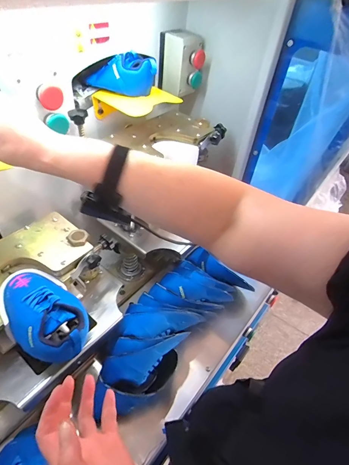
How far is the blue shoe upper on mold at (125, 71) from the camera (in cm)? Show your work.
Edges: (86, 77), (149, 93)
Actual size ≈ 13.2 cm
Apparent size = √((149 - 86)² + (93 - 77)²) = 65 px
Focal length ≈ 290 px
Distance = focal length · actual size / apparent size = 290 · 13.2 / 65 = 58.9 cm
